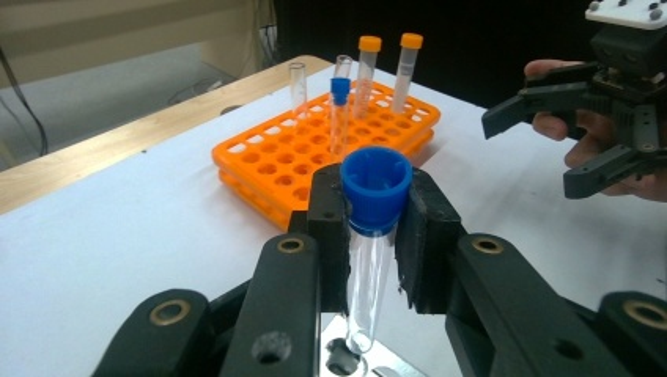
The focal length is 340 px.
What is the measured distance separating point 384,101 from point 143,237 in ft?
0.982

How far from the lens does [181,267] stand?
27.9cm

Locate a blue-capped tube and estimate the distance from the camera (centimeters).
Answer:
[339, 110], 28.2 centimeters

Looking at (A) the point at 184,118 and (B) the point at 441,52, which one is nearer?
(A) the point at 184,118

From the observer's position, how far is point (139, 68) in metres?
2.051

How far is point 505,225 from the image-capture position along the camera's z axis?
339 millimetres

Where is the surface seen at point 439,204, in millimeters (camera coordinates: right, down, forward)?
(26, 4, 85)

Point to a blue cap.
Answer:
(375, 192)

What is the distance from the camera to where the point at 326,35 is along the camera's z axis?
1.390 meters

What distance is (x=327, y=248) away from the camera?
0.262 ft

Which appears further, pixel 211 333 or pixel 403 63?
pixel 403 63

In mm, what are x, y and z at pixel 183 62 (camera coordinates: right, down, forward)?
(-954, -807, 2160)

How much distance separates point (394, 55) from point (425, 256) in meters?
1.276

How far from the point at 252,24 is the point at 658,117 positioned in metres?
1.846

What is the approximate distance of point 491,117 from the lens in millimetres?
295

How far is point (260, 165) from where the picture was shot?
0.307 meters

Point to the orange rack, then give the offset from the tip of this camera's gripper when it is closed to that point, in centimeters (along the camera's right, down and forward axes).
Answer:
[274,161], offset (-6.4, -2.7, 20.1)

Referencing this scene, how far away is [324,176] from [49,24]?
158.3 centimetres

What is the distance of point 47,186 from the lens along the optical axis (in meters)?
0.366

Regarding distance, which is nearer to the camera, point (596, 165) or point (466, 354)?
point (466, 354)
